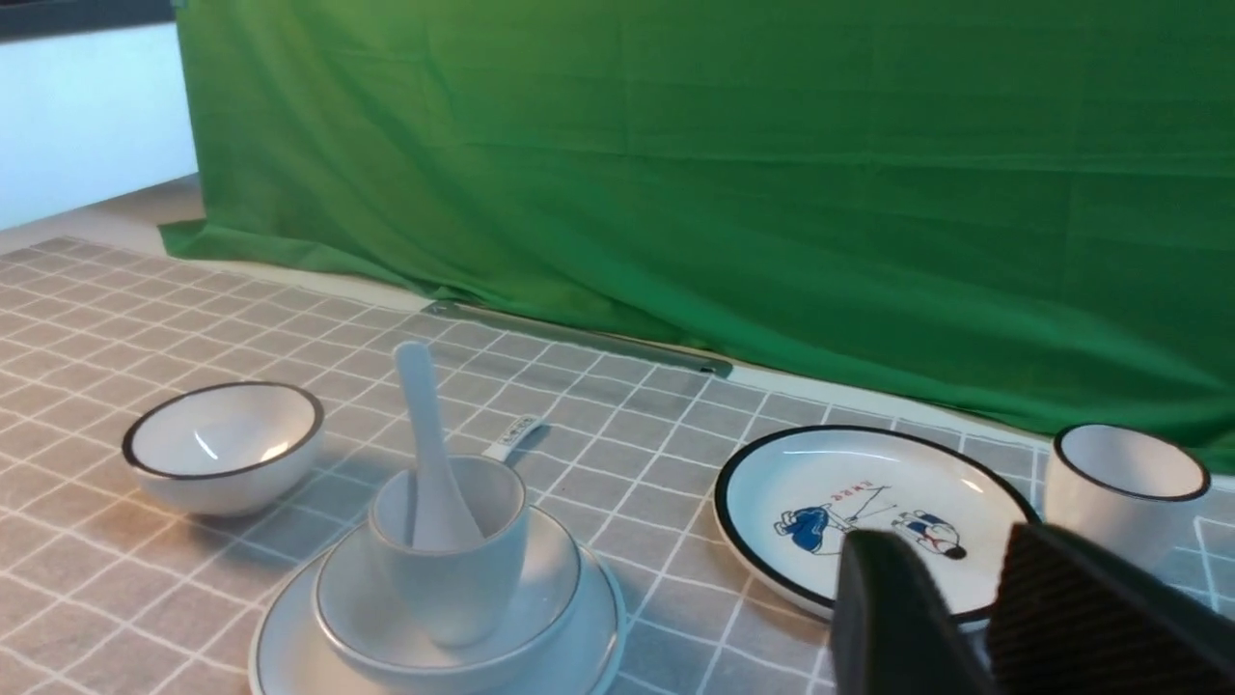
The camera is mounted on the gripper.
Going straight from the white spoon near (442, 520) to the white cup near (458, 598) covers 4.4 cm.
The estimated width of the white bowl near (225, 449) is 11.1 cm.
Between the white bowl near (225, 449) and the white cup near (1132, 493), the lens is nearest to the white cup.
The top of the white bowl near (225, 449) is 5.3 cm above the table.
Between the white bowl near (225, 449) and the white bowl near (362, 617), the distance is 19.7 cm.
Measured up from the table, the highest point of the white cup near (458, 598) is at 9.1 cm.
